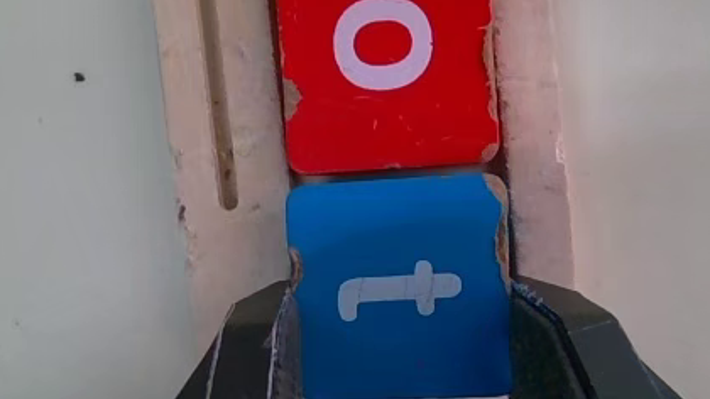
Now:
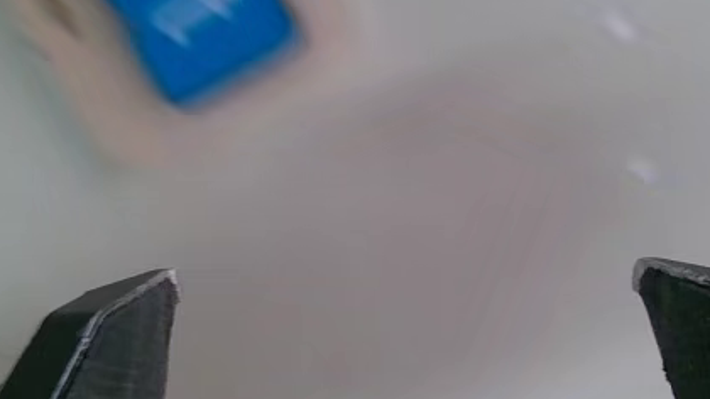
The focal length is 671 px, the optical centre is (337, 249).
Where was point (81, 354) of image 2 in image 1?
on the gripper
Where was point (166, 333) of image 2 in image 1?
on the gripper
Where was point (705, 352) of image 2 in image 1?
on the gripper
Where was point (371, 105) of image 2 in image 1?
out of view
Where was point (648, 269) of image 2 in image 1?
on the gripper
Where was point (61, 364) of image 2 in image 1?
on the gripper
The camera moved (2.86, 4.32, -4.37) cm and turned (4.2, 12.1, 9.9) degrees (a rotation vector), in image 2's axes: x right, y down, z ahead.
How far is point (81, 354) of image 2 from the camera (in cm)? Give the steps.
In image 1: it moves with the camera, so can't triangulate
Depth ≈ 7.0 cm
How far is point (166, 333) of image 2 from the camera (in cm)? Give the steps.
In image 1: it moves with the camera, so can't triangulate
Depth ≈ 10.0 cm
